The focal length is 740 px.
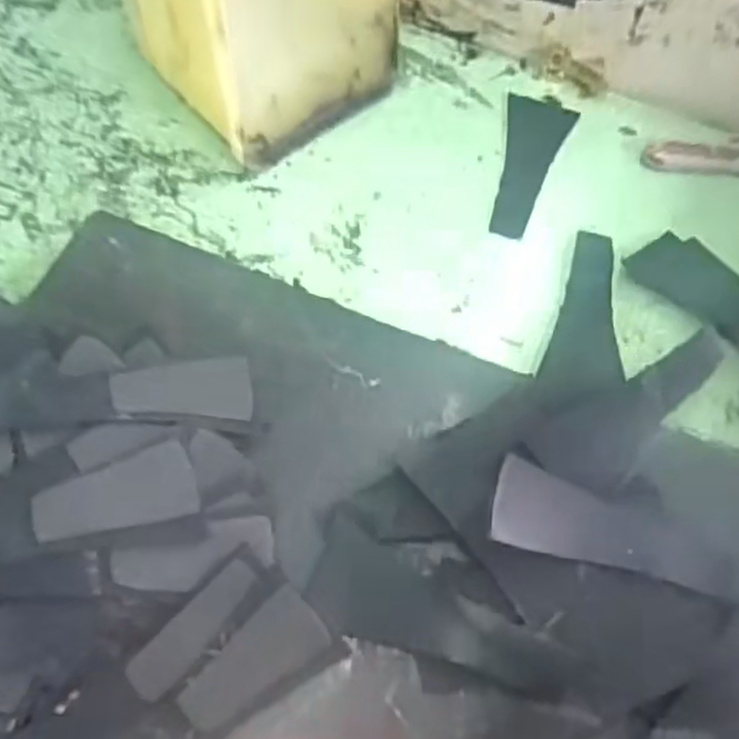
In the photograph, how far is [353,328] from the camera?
0.34m

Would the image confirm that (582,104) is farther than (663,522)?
Yes

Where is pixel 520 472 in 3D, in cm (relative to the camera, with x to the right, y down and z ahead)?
(6.1, 4.2, 30.1)

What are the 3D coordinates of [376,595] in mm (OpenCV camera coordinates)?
(3, 87, 285)

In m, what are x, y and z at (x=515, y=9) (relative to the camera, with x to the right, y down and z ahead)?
(0.084, -0.207, 0.432)

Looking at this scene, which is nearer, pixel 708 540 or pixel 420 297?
pixel 708 540

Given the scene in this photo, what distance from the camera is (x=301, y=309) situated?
347mm

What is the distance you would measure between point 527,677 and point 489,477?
0.08 metres

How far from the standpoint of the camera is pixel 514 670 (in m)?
0.27

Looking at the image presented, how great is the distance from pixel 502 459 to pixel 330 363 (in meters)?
0.09

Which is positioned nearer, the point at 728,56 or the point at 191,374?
the point at 191,374

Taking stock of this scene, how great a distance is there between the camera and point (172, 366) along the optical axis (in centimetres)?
30.4

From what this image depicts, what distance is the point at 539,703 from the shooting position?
0.874ft

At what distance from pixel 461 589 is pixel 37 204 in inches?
11.64

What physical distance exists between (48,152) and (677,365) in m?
0.35

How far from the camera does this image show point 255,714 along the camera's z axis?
26.5 cm

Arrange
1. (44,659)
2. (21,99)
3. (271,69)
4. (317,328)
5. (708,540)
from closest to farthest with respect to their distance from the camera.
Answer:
(44,659)
(708,540)
(317,328)
(271,69)
(21,99)

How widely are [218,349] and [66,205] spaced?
14.3cm

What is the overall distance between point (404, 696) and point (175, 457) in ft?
0.40

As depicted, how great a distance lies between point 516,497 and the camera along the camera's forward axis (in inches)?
11.57

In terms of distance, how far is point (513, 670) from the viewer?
27.1 centimetres

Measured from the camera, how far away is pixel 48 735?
25.6 centimetres

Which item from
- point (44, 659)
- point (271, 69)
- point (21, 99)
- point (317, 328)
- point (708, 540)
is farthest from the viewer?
point (21, 99)
